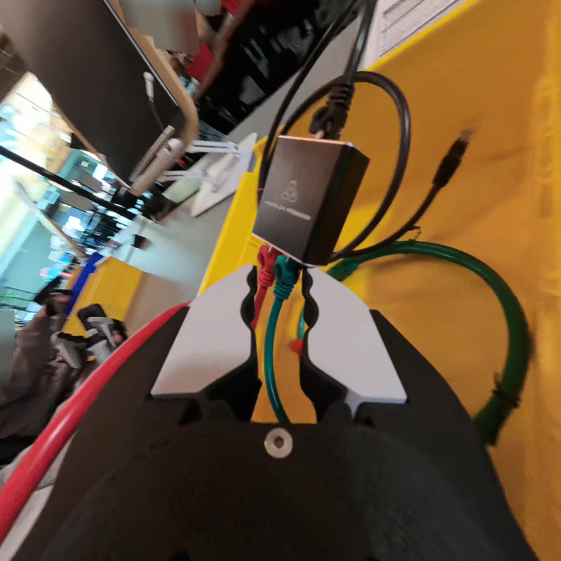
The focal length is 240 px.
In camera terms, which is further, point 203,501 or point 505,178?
point 505,178

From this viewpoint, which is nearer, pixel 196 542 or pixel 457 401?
pixel 196 542

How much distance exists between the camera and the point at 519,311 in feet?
0.410

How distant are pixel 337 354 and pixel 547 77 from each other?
15.9cm

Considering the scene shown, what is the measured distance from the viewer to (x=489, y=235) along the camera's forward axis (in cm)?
16.1

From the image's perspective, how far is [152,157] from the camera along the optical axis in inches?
17.37

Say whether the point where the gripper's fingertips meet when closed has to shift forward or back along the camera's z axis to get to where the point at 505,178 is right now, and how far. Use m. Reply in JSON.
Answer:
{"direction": "forward", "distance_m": 0.020}

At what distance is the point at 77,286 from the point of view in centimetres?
96.6

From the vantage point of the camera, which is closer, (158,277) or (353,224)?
(353,224)

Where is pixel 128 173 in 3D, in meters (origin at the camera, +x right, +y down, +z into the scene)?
(-0.327, -0.229, 0.507)

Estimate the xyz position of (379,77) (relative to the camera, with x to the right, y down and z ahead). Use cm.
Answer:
(4.8, -9.9, 11.5)

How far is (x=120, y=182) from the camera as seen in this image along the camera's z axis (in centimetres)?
55.0

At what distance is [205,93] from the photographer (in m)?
1.773

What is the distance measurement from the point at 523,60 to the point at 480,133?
4.2cm

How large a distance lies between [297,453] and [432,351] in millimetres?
147

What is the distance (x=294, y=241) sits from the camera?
4.44 inches

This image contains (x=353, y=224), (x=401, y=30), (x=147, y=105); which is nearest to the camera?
(x=353, y=224)

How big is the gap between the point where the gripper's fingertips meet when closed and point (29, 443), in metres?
1.568

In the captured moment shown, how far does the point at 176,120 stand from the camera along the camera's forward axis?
14.35 inches

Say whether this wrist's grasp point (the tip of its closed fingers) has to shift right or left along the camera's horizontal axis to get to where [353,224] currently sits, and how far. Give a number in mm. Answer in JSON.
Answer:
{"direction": "right", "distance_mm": 76}

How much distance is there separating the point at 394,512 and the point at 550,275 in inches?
4.12

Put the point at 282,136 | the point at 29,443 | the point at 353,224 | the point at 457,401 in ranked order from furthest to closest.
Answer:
the point at 29,443 > the point at 353,224 > the point at 282,136 > the point at 457,401

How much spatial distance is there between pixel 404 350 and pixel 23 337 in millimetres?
1378

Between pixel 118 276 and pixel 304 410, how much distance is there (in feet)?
2.333

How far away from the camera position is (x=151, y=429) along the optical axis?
2.20 inches

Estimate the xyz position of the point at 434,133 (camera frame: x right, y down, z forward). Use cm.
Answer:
(11.4, -10.9, 17.4)

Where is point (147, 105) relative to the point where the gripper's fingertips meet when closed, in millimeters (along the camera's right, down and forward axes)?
(-207, -266, 222)
